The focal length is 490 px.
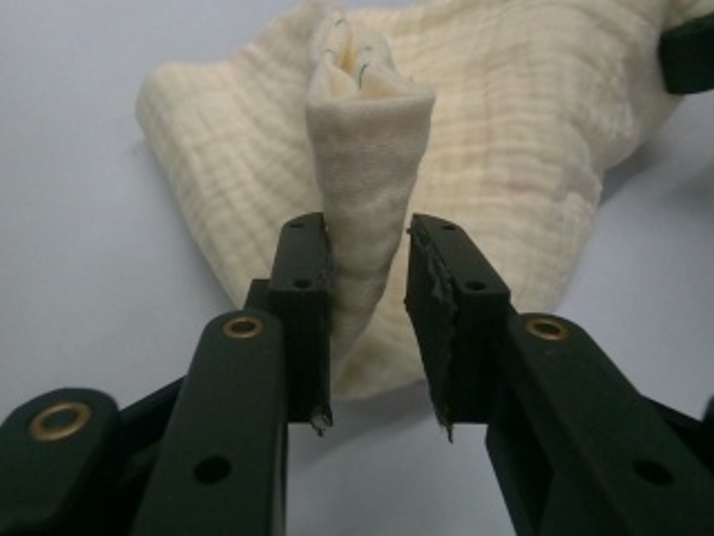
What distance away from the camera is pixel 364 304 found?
0.10 m

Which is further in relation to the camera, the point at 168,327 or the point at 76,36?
the point at 76,36

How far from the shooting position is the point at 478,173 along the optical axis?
0.16 m

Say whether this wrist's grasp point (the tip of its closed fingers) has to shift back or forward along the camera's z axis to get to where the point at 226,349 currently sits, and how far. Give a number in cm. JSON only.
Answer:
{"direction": "back", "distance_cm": 4.5}

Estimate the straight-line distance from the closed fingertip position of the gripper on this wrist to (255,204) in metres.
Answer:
0.05

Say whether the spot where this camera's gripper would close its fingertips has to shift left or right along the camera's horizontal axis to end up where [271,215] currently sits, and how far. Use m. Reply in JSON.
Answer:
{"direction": "left", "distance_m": 0.030}

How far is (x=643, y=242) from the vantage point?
7.05 inches

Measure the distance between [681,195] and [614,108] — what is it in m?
0.05

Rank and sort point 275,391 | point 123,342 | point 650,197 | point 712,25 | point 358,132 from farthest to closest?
point 650,197 → point 712,25 → point 123,342 → point 358,132 → point 275,391

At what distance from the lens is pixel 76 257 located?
146 millimetres

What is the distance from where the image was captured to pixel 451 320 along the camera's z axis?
0.261ft

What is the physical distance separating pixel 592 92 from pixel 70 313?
180 millimetres

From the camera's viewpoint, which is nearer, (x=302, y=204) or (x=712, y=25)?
(x=302, y=204)

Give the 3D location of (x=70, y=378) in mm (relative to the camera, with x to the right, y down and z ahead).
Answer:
(-76, 29, 125)

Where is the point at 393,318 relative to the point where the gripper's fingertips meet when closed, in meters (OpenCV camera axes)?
(0.004, 0.010, 0.008)

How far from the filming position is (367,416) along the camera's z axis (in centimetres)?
13.1

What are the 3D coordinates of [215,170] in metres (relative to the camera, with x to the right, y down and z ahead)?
(-0.044, -0.030, 0.148)

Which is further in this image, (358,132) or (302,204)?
(302,204)

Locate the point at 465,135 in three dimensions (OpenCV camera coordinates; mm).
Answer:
(36, -45, 165)

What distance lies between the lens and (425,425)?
132 millimetres

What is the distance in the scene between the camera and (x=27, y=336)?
0.13 meters

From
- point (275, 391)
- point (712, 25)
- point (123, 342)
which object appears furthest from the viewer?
point (712, 25)

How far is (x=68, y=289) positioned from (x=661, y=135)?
0.800 feet

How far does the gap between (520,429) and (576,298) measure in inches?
4.04

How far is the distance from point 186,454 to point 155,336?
3.69 inches

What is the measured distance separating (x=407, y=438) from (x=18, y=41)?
0.747ft

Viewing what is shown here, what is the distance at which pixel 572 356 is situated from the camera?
6.9 cm
